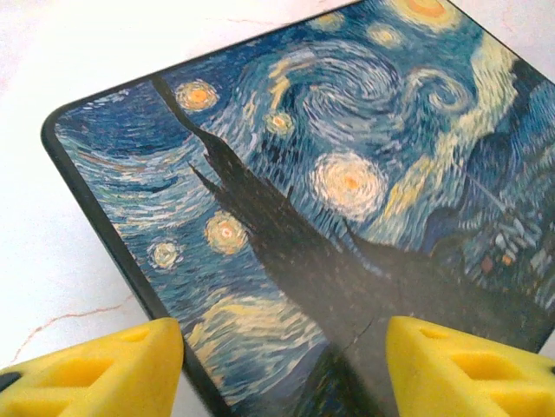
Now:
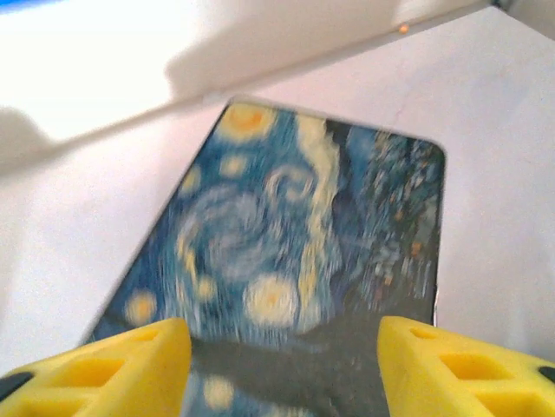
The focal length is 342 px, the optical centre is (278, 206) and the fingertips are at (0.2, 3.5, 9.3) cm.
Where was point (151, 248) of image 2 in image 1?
[246, 49]
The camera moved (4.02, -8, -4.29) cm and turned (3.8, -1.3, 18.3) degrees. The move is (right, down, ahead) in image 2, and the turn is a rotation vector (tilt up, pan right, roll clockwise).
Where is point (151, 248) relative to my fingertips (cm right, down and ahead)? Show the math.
Same point in image 1: (246, 49)
Lens distortion: small
Corrected for the turn = (246, 49) rotated by (-3.8, 1.3, -18.3) degrees = (212, 92)
Disparity in y = 92 − 248 = -156 px
Pixels from centre = 92 − 206 = -114 px
Depth = (focal length × move down − pixels from centre × move ahead) / disparity = (342 × (-8) − (-114) × (-4.29)) / (-156) = (-2736 − 489.06) / (-156) = -3225.06 / (-156) = 20.7 cm
Right of the camera = (x − centre x) × depth / focal length = (151 − 278) × 20.7 / 342 = -7.7 cm
Down from the camera = (y − centre y) × depth / focal length = (248 − 206) × 20.7 / 342 = 2.5 cm
From the fingertips = (right, down, depth) − fingertips = (-7.7, 2.5, 20.7) − (0.2, 3.5, 9.3) = (-7.9, -1.0, 11.4) cm
Is that point where the fingertips would close? no
